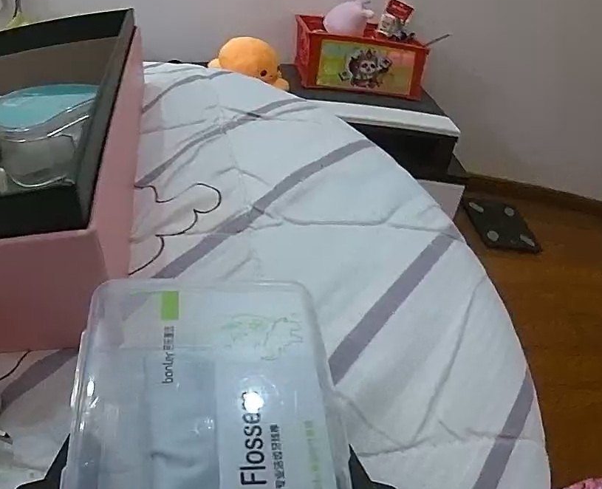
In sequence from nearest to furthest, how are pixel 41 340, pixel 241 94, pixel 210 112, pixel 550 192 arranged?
pixel 41 340, pixel 210 112, pixel 241 94, pixel 550 192

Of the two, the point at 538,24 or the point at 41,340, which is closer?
the point at 41,340

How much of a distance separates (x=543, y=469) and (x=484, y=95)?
1.56 metres

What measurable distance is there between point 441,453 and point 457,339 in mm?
45

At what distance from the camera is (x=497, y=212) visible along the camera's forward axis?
1.57m

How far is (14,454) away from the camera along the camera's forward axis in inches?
3.81

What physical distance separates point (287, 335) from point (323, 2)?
4.332 feet

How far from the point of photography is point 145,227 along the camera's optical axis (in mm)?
176

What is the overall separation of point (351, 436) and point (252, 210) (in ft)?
0.34

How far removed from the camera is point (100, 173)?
12.1cm

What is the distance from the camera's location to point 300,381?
0.330ft

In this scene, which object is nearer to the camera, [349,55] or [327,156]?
[327,156]

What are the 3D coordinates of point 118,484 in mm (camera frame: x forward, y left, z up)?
(74, 35, -47)

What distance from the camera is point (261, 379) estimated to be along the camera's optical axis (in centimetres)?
9.9

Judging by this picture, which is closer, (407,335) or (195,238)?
(407,335)

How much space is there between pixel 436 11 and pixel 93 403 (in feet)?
4.84

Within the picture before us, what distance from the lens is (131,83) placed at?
0.21 meters

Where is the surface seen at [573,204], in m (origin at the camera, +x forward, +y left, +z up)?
(1.771, -1.224, 0.233)

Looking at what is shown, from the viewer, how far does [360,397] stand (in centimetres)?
12.9

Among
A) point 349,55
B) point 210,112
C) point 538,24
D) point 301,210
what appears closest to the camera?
point 301,210

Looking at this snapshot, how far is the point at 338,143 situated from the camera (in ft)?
0.80

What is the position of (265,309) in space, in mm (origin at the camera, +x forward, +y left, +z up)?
(114, 9, -17)

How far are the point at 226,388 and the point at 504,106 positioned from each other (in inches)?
65.55
